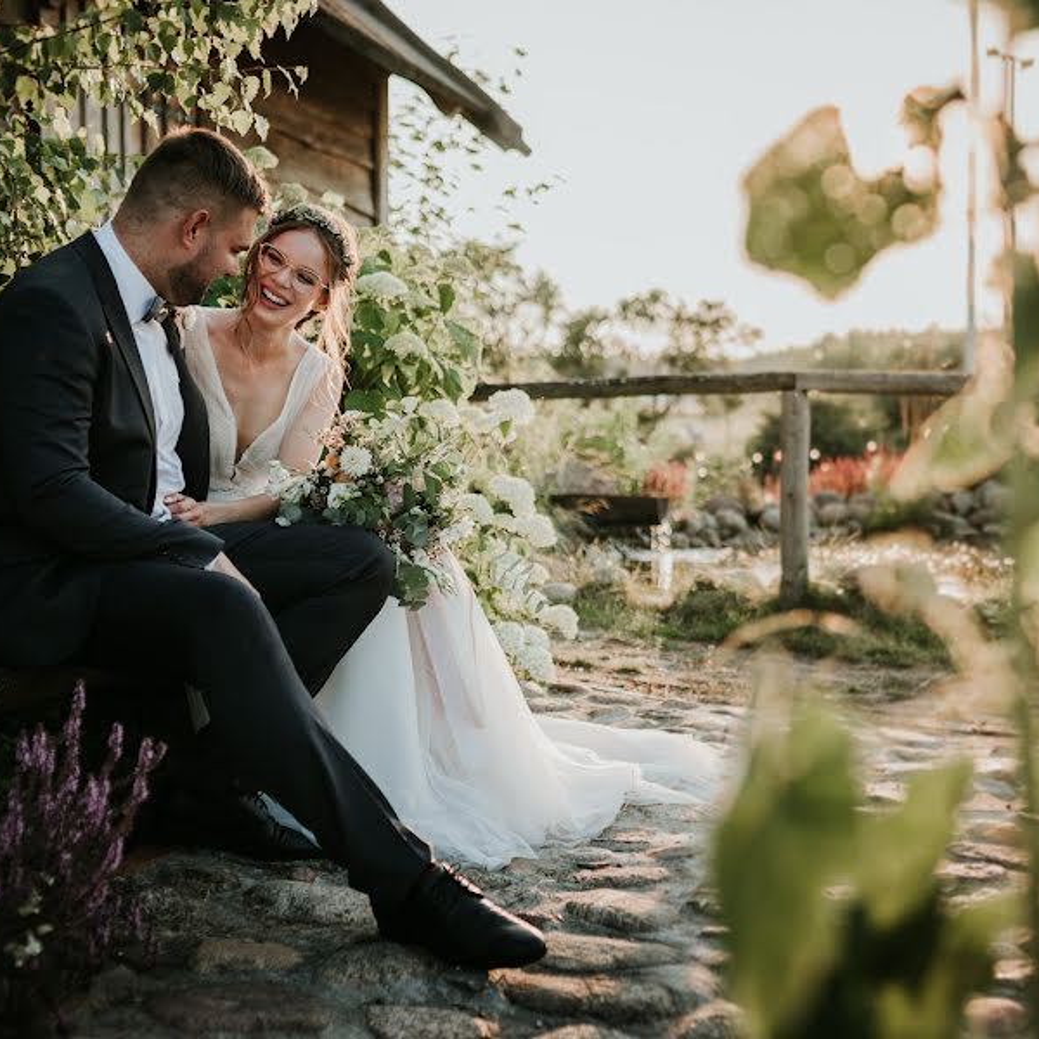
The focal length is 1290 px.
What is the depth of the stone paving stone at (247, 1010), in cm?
210.9
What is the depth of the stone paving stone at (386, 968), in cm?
233.2
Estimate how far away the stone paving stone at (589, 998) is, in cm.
224.0
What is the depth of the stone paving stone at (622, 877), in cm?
300.2
